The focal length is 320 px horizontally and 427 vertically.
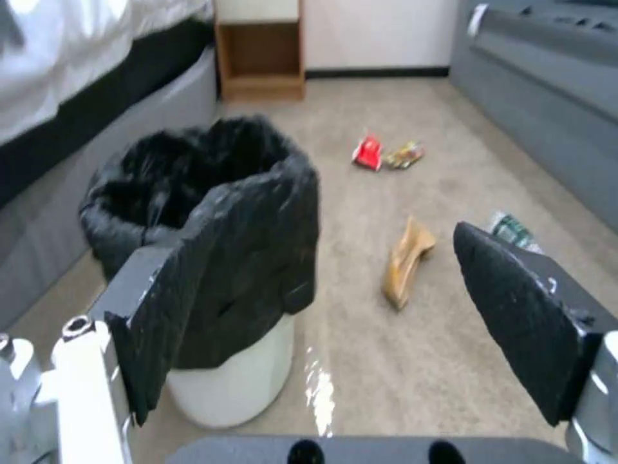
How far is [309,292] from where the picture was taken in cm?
41.9

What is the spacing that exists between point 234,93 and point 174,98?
560mm

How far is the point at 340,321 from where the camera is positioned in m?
0.590

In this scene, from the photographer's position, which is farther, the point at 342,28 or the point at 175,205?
the point at 342,28

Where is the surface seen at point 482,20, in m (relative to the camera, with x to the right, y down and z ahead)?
(0.746, -0.678, 1.341)

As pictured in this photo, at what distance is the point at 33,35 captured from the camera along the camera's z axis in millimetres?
478

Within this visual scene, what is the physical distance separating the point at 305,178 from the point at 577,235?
0.788m

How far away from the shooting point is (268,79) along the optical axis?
154.4 cm

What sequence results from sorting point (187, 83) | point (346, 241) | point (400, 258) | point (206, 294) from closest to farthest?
point (206, 294) < point (400, 258) < point (346, 241) < point (187, 83)

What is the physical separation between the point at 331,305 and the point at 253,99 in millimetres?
1089

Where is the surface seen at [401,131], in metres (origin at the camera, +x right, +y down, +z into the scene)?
(0.361, -0.291, 1.227)

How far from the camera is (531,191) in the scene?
36.17 inches

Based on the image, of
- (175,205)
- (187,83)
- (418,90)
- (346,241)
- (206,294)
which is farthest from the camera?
(418,90)

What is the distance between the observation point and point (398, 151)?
3.516 feet

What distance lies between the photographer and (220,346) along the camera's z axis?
362 millimetres

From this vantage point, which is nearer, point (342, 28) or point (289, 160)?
point (289, 160)

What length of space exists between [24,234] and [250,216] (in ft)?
1.858

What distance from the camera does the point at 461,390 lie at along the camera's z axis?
49.6 cm

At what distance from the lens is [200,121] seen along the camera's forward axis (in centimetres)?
121.5

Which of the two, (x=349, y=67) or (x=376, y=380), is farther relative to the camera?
(x=349, y=67)

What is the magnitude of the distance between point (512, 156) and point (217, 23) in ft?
4.156

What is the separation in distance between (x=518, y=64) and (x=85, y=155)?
4.417 feet

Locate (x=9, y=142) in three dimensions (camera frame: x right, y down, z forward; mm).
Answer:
(-484, -107, 501)
